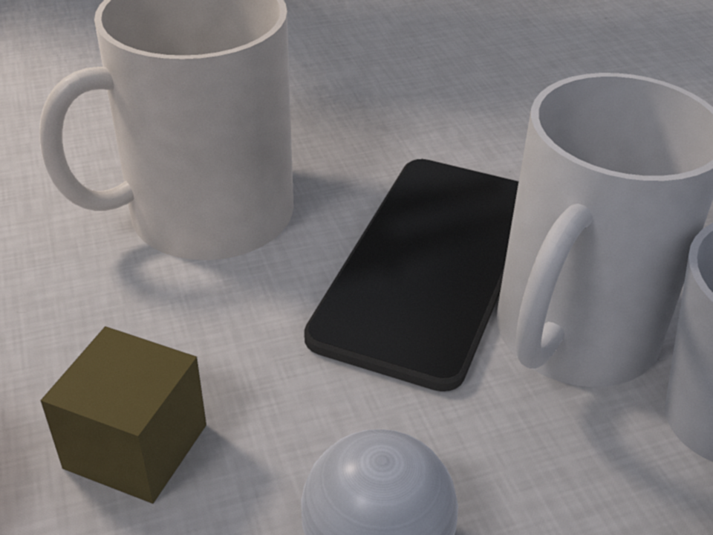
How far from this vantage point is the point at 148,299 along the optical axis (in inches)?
17.30

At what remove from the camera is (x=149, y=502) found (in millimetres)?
355

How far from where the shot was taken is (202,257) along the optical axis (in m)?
0.460

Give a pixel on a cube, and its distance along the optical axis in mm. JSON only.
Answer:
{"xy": [126, 413], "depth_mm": 334}

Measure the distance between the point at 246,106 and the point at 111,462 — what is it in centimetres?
16.6

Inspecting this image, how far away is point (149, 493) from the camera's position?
35.0cm

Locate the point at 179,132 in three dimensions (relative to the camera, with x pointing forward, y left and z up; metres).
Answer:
(0.411, 0.079, 0.060)

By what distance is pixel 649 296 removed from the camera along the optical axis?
370mm

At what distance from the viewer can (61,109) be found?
15.98 inches

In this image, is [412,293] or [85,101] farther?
[85,101]

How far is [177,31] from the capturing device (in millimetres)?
466

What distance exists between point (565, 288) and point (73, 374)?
0.196 meters

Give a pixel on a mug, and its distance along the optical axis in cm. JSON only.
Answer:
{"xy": [612, 221], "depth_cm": 34.3}

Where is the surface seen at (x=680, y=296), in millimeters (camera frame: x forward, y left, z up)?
(448, -158, -14)

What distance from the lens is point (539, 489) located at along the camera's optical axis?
36.3 cm

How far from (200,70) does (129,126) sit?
5.2cm

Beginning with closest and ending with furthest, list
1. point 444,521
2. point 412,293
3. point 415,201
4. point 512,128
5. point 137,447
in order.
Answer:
point 444,521, point 137,447, point 412,293, point 415,201, point 512,128

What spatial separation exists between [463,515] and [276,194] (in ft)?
0.616

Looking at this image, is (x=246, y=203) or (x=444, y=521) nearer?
(x=444, y=521)
